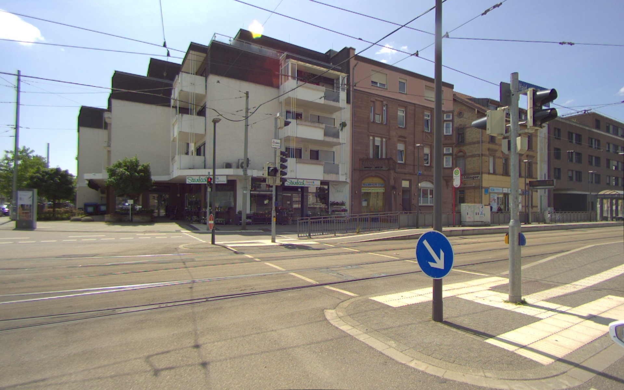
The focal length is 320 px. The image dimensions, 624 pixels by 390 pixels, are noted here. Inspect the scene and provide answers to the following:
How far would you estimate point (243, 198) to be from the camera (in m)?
20.3

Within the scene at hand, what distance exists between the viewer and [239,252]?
9.39 meters

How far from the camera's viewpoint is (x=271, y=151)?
24508 millimetres

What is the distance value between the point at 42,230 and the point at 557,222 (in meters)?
32.1

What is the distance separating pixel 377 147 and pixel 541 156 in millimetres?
31884

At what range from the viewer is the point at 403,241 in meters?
12.8

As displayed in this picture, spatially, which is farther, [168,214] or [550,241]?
[168,214]

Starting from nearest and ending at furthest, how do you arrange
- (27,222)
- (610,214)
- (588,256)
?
1. (588,256)
2. (27,222)
3. (610,214)

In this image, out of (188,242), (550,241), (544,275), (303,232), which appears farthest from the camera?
(303,232)

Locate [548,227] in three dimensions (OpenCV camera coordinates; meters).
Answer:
(15.60, 1.95, 21.32)

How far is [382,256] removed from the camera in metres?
9.24

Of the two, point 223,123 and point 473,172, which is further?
point 473,172

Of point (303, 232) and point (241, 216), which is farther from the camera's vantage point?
point (241, 216)

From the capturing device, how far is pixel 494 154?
40351 millimetres

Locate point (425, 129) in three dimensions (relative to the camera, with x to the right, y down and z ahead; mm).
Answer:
(11574, -6797, 33447)

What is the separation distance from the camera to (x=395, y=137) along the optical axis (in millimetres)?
31269

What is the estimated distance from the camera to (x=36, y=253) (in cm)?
901

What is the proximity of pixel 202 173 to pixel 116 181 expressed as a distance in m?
6.87

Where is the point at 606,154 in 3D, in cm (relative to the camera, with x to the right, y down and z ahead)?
(5387, -754, 5906)

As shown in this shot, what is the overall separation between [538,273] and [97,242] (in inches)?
534

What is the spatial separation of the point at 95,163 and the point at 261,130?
2662 centimetres

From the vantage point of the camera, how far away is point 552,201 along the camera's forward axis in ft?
189

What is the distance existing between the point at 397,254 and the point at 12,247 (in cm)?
1221
